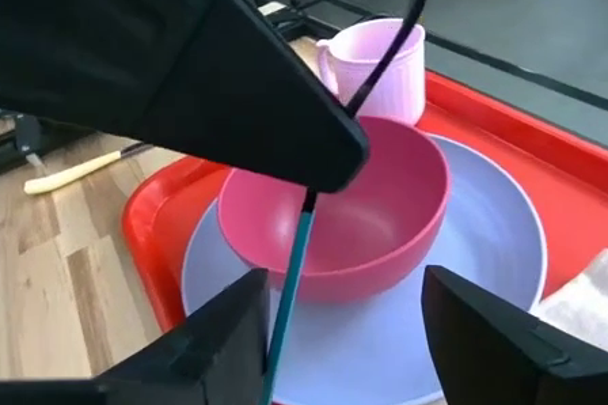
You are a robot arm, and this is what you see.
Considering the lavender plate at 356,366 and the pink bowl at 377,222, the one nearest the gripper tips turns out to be the lavender plate.
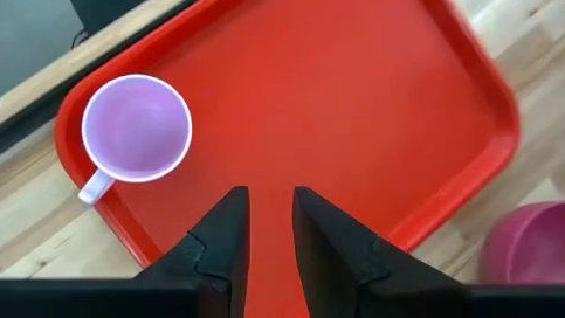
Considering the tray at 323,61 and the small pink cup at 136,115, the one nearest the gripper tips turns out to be the small pink cup.
